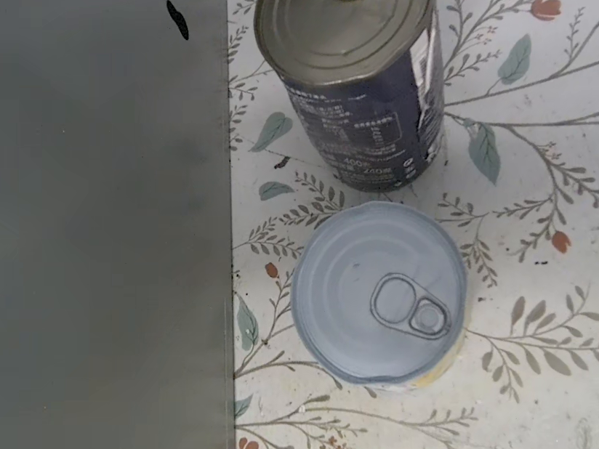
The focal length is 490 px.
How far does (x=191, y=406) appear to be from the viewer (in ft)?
0.753

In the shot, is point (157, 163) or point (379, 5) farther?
point (157, 163)

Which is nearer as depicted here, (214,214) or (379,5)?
(379,5)

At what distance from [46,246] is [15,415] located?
0.164ft

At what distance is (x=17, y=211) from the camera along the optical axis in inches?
5.97

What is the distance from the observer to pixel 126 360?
0.191 m

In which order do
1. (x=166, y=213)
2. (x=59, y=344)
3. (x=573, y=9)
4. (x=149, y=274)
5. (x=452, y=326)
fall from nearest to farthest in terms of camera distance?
1. (x=59, y=344)
2. (x=452, y=326)
3. (x=149, y=274)
4. (x=166, y=213)
5. (x=573, y=9)

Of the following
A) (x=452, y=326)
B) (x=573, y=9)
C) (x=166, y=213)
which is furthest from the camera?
(x=573, y=9)

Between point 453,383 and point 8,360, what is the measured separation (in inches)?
7.63

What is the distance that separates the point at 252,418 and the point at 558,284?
17.2 cm

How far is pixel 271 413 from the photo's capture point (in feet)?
0.865

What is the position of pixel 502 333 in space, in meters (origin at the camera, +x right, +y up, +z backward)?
(0.101, -0.051, -0.242)

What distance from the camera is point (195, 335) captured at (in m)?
0.244

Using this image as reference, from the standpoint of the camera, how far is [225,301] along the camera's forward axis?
28.4 centimetres

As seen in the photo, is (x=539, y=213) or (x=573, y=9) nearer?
(x=539, y=213)

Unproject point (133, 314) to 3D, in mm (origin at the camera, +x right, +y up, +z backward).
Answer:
(-68, -35, -199)

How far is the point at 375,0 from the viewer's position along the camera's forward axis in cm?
19.6

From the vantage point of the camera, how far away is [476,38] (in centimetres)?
29.6

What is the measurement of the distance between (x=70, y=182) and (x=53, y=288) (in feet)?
0.123

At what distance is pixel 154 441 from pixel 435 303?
0.419 feet

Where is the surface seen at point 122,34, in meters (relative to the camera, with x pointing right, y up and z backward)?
(-0.081, 0.080, -0.225)

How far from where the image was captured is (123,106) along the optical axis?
21.8cm

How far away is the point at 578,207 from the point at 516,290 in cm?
5.1
